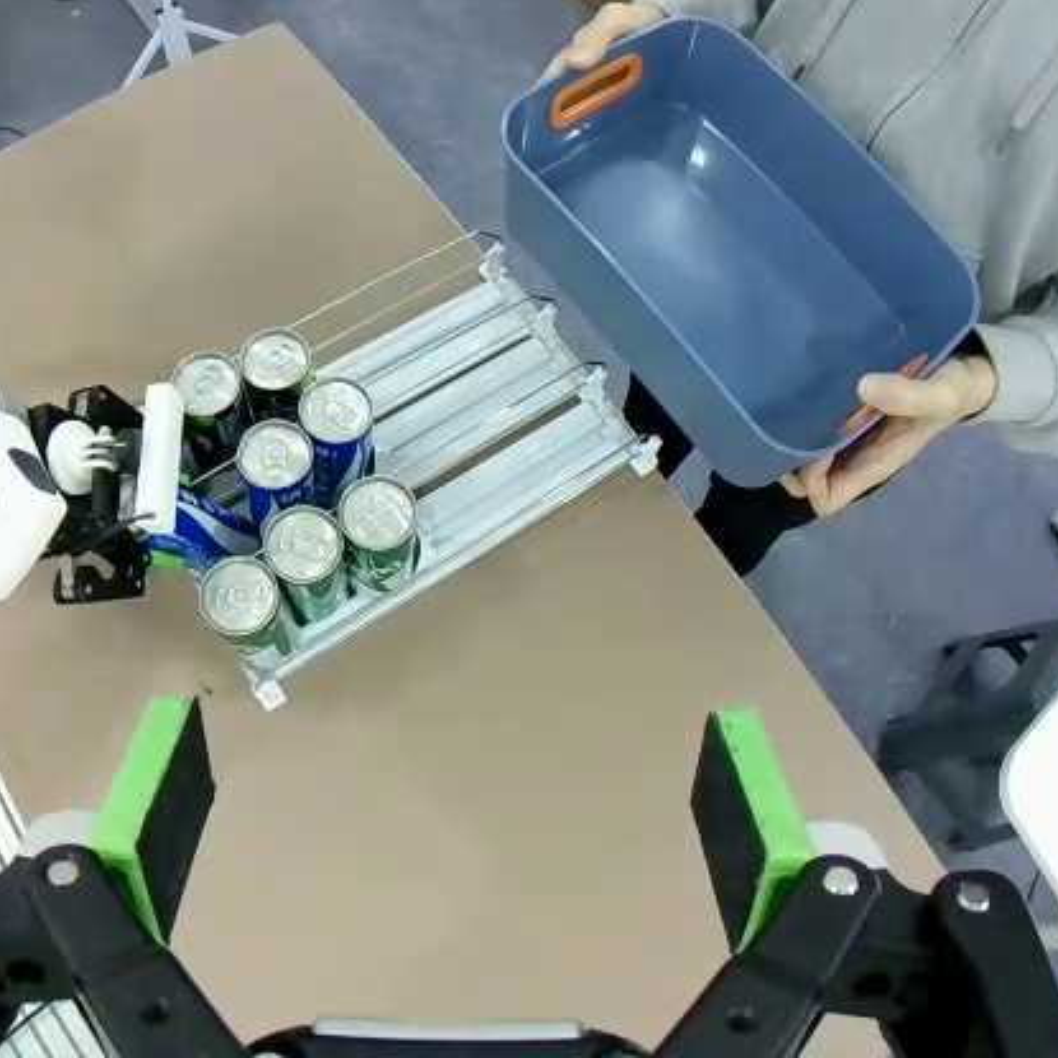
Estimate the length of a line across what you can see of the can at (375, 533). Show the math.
Actual size ≈ 4.6 cm
Edge pixels: (346, 537), (417, 529)
Size in pixels = √((417 - 346)² + (537 - 529)²) = 71 px
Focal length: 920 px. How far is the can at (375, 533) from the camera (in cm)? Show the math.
Depth = focal length × actual size / size in pixels = 920 × 4.6 / 71 = 59.6 cm
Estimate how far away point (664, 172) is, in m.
0.641
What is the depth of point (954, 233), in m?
0.537
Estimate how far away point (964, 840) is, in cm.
149.9
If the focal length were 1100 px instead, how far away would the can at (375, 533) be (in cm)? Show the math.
Depth = focal length × actual size / size in pixels = 1100 × 4.6 / 71 = 71.3 cm
